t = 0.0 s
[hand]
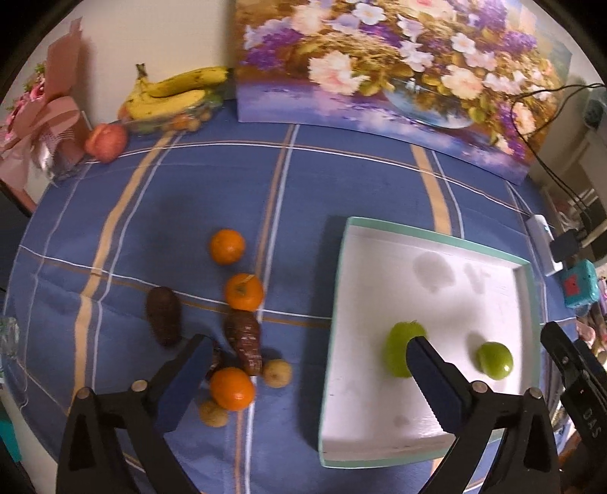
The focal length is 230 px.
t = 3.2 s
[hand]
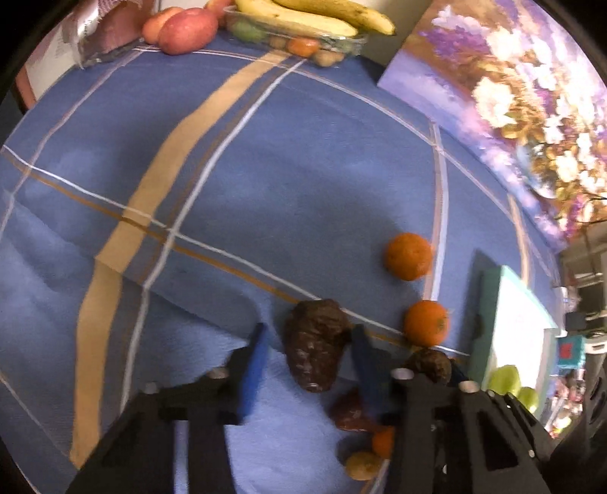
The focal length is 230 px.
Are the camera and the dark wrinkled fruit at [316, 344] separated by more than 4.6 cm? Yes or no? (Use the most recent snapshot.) yes
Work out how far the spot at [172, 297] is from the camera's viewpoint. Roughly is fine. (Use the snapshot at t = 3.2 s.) 12 cm
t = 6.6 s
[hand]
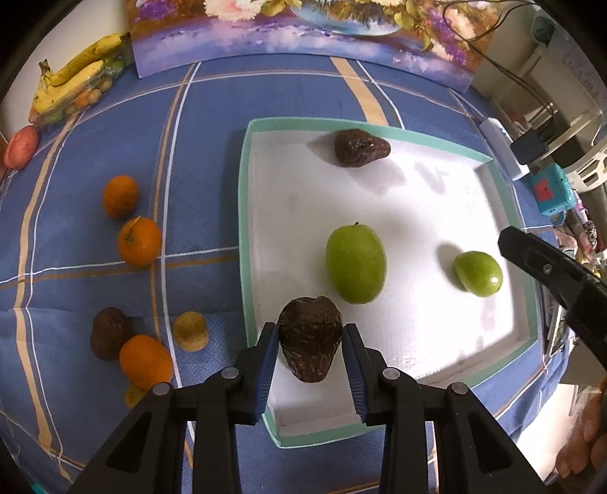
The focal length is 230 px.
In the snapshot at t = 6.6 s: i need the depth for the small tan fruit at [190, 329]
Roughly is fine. 12 cm
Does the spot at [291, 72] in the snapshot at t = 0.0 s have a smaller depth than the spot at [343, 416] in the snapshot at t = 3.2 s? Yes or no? no
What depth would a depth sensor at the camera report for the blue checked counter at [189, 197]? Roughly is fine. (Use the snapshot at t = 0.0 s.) 25 cm
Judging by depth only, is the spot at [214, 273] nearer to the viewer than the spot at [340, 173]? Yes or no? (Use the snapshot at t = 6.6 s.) yes
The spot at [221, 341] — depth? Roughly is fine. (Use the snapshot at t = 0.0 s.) 19 cm
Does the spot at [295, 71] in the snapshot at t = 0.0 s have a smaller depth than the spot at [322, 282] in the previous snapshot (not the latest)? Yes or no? no
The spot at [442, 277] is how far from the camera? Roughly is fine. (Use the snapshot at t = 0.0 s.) 23 cm
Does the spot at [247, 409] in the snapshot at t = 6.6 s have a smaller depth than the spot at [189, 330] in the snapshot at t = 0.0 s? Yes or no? yes
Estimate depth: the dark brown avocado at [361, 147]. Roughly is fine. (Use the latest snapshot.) 16 cm
